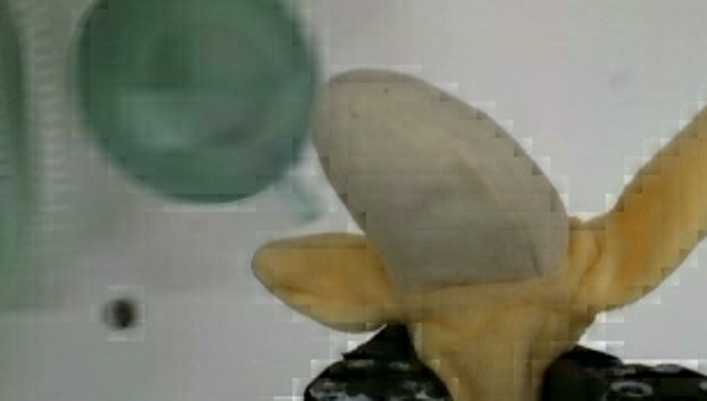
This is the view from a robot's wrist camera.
Q: Give me the depth of the point at (x=576, y=280). (Unit: centimetres)
A: Around 17.0 centimetres.
Q: The point at (x=104, y=213) is less than 84 centimetres from camera, true?
A: Yep.
Q: Estimate the distance between the camera and the point at (x=687, y=31). (Unit: centimetres)
A: Around 44.0 centimetres.
Q: which one is more distant the point at (x=482, y=203) or the point at (x=586, y=91)
A: The point at (x=586, y=91).
Q: Need depth of the point at (x=56, y=356) from the camera. (Unit: centimetres)
A: Around 42.5 centimetres.
Q: Measure how far the point at (x=482, y=203) and the point at (x=44, y=335) are from each other. (Unit: centimetres)
A: Around 35.0 centimetres.
